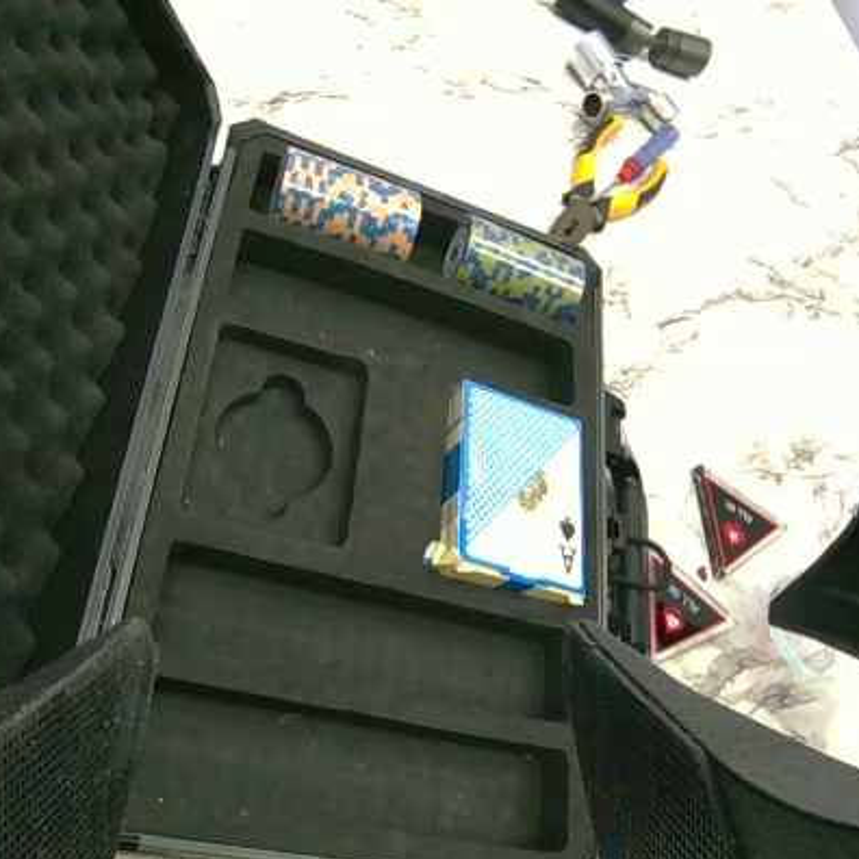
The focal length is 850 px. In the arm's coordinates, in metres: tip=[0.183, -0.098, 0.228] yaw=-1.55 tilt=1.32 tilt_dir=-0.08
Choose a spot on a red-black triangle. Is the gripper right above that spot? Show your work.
Red-black triangle: pixel (684, 617)
Going straight down, the gripper lands at: (185, 782)
Error right in the image ≈ 0.263 m
Error up in the image ≈ 0.104 m
Image right, in the arm's axes = (cos(yaw), sin(yaw)) = (cos(-1.55), sin(-1.55)) = (0.021, -1.000)
Image up, in the arm's axes = (-sin(yaw), cos(yaw)) = (1.000, 0.021)
Move = error right × image right + error up × image up = 0.263 × (0.021, -1.000) + 0.104 × (1.000, 0.021) = (0.110, -0.261) m
New position = tip + move = (0.183, -0.098) + (0.110, -0.261) = (0.293, -0.359) m
Distance to move = √(0.110² + (-0.261)²) = 0.283 m
Lined up (within 0.02 m)? 0.283 ≥ 0.02, so no
